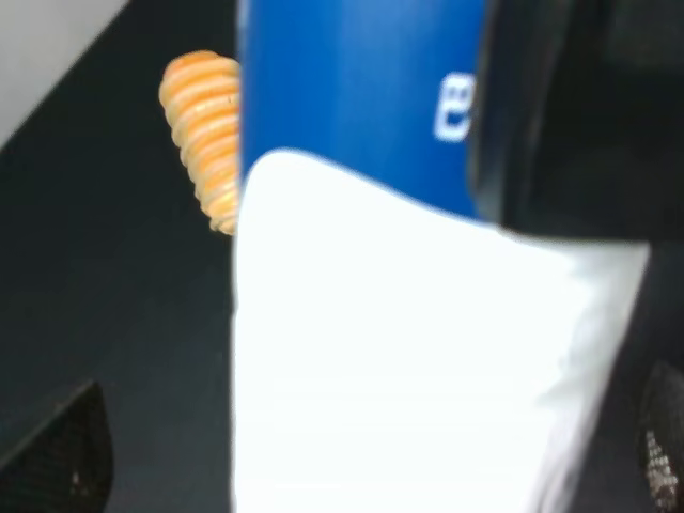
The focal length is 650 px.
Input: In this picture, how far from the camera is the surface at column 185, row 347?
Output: 429mm
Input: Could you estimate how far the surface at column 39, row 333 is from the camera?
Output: 455mm
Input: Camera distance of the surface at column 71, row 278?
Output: 467mm
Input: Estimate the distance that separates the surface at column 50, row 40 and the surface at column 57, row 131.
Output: 79mm
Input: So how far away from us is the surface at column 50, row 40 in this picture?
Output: 535mm
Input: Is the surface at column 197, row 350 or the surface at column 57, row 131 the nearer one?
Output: the surface at column 197, row 350
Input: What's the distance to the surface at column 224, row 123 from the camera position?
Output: 447mm
